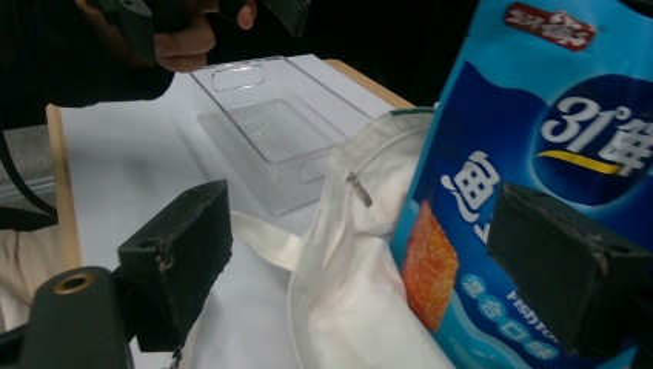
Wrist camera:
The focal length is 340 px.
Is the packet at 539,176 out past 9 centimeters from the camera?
Yes
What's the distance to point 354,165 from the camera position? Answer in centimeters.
About 31.4 centimeters
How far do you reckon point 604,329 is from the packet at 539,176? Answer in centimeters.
About 13.3 centimeters
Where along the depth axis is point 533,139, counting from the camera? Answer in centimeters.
About 17.9 centimeters
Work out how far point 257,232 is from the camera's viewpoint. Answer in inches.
About 8.8 inches
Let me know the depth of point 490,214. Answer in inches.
About 7.8 inches
